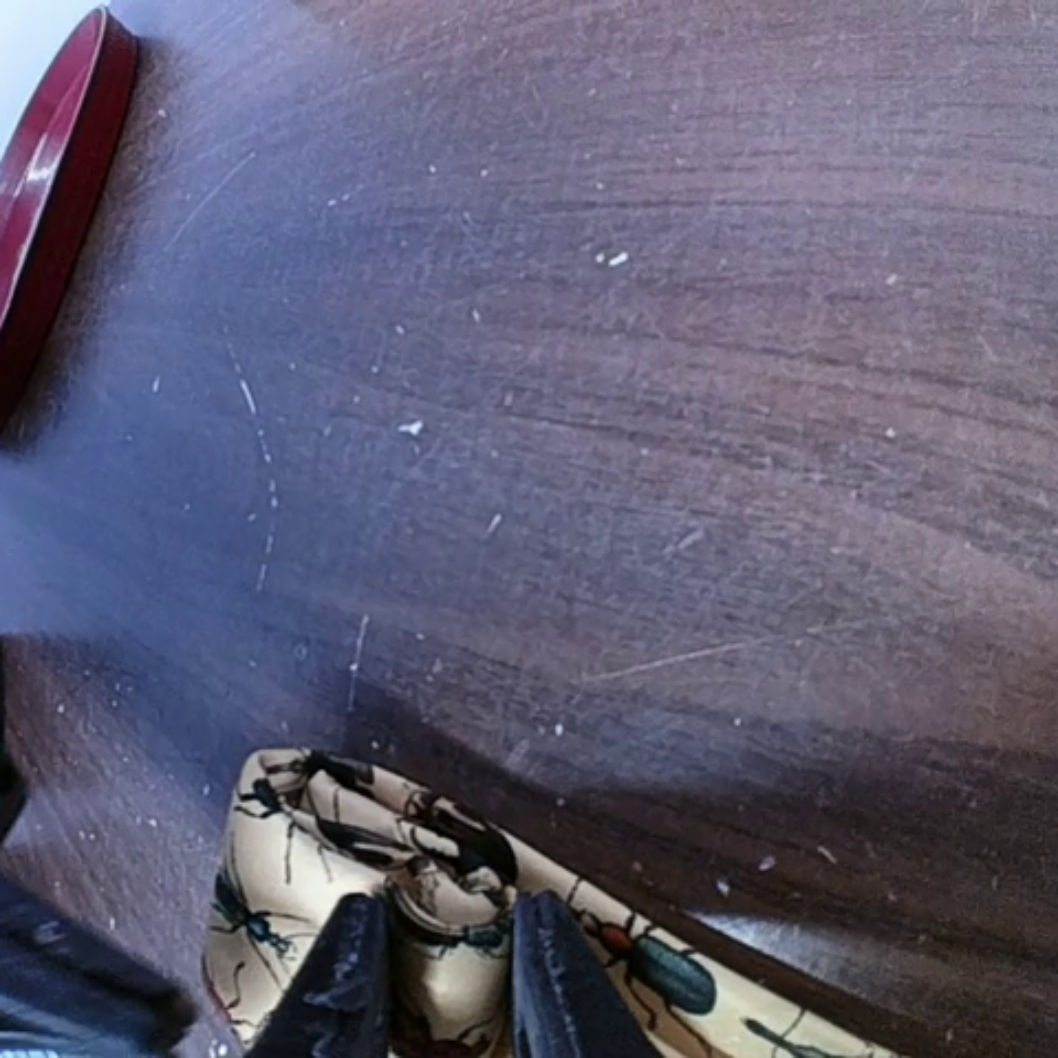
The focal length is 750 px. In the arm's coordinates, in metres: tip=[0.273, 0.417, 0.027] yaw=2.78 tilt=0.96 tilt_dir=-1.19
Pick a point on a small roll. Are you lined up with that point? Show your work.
Small roll: pixel (296, 849)
Where the gripper would land if it went straight down: (449, 926)
Gap right in the picture ~ -0.017 m
Gap up in the picture ~ 0.011 m
Picture right, in the arm's axes = (cos(yaw), sin(yaw)) = (cos(2.78), sin(2.78)) = (-0.935, 0.354)
Picture up, in the arm's axes = (-sin(yaw), cos(yaw)) = (-0.354, -0.935)
Move = gap right * picture right + gap up * picture up = -0.017 * (-0.935, 0.354) + 0.011 * (-0.354, -0.935) = (0.012, -0.016) m
Goal = tip + move = (0.273, 0.417) + (0.012, -0.016) = (0.285, 0.401) m
Length of the move = sqrt(0.012**2 + (-0.016)**2) = 0.02000 m
Lined up (within 0.02 m)? 0.02000 >= 0.02, so no
